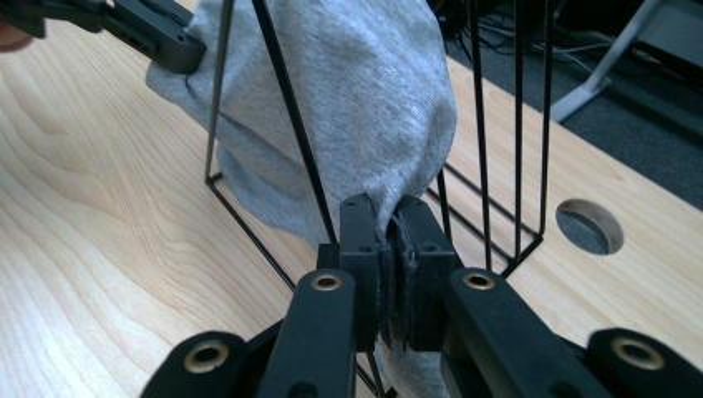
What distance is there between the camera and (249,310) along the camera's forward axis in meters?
0.22

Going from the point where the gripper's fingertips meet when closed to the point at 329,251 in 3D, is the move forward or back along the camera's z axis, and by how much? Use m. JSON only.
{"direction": "back", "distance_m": 0.022}

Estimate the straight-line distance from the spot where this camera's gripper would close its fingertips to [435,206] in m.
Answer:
0.17

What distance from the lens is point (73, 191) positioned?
0.26 meters

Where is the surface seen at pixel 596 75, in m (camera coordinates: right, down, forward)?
(0.930, -0.468, 1.356)

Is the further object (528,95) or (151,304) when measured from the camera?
(528,95)

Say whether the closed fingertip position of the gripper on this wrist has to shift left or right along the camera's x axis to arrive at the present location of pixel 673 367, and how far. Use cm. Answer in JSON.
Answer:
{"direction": "right", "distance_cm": 3.6}

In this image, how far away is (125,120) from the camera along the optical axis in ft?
0.98

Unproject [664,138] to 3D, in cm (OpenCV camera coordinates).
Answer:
(115.1, -22.2, 131.5)

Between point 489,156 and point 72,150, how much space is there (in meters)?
0.34

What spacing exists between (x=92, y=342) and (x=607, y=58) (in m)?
1.64

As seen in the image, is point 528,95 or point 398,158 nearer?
point 398,158

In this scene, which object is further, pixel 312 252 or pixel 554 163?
pixel 554 163

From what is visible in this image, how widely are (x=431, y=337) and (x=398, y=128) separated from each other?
0.06m

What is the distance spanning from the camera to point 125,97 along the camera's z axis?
0.32 metres

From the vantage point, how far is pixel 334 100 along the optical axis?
0.14 m

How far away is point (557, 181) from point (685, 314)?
0.12 meters

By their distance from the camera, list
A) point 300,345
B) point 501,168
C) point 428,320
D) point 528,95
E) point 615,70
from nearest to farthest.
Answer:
point 300,345, point 428,320, point 501,168, point 528,95, point 615,70

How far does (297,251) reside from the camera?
9.52 inches

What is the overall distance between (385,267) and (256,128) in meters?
0.11

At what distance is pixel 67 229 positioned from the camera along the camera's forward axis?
0.24m

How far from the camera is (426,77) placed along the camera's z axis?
119 mm

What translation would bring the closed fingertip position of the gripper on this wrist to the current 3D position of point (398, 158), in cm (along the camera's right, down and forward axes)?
(0.6, -1.9, -0.3)

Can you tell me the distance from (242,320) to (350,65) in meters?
0.16

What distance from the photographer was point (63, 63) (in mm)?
335

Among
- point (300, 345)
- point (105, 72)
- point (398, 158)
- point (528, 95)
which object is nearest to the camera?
point (300, 345)

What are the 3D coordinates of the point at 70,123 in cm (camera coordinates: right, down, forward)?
(-23.0, -6.2, 29.4)
